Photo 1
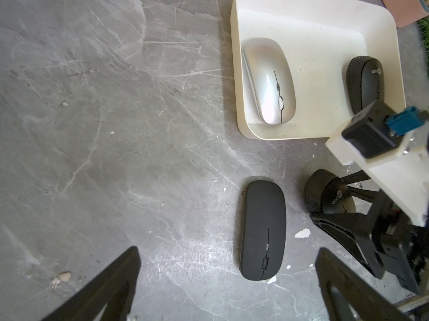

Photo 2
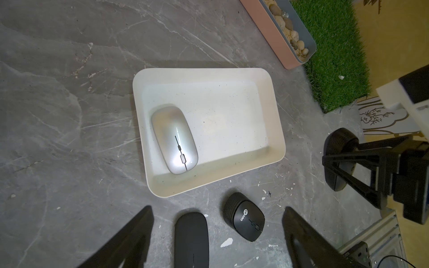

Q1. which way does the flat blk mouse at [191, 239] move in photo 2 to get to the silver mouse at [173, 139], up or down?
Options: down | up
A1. up

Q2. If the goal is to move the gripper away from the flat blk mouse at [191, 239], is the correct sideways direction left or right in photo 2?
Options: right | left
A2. right

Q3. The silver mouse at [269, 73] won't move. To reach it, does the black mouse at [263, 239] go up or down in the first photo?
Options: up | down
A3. up

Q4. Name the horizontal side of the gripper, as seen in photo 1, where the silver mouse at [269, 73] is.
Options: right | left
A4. right

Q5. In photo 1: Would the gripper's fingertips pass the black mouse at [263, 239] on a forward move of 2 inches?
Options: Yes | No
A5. No

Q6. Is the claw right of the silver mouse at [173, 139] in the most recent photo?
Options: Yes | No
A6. Yes

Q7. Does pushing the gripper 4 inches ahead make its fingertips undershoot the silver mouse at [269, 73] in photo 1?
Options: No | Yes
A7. Yes

